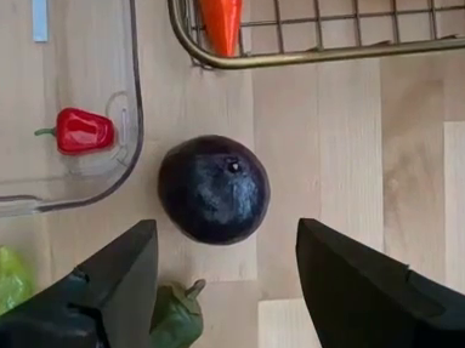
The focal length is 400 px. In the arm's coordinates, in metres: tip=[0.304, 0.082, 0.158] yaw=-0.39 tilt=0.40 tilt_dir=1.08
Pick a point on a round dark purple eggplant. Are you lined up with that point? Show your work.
Round dark purple eggplant: at (214, 188)
Going straight down, the gripper lands at: (197, 221)
Offset right in the picture ≈ 0.009 m
Offset up in the picture ≈ 0.019 m
Picture right, in the arm's axes = (cos(yaw), sin(yaw)) = (cos(-0.39), sin(-0.39)) = (0.925, -0.380)
Picture up, in the arm's axes = (-sin(yaw), cos(yaw)) = (0.380, 0.925)
Move = offset right * picture right + offset up * picture up = 0.009 * (0.925, -0.380) + 0.019 * (0.380, 0.925) = (0.016, 0.014) m
Target = tip + move = (0.304, 0.082) + (0.016, 0.014) = (0.320, 0.096) m
Distance to move = sqrt(0.016^2 + 0.014^2) = 0.021 m
Lined up (within 0.02 m)? 0.021 >= 0.02, so no
